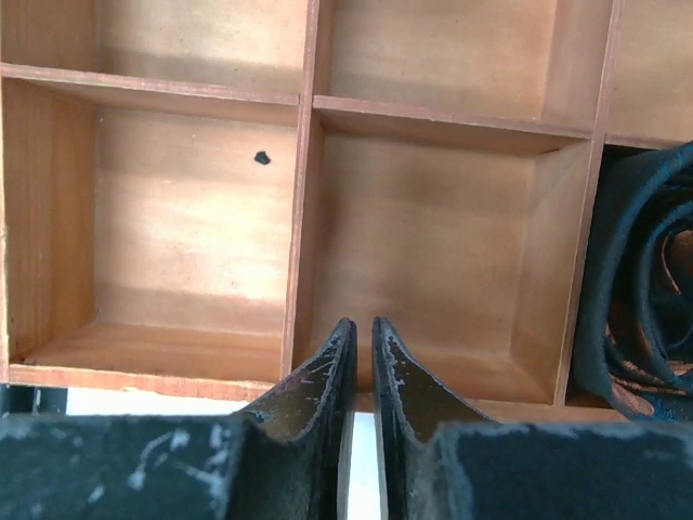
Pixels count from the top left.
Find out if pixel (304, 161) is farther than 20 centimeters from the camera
No.
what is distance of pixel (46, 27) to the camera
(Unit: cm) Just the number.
14.5
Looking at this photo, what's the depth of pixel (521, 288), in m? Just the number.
0.176
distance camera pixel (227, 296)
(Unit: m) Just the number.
0.183
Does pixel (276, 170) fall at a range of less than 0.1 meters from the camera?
No.
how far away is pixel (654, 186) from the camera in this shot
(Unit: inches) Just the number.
4.2
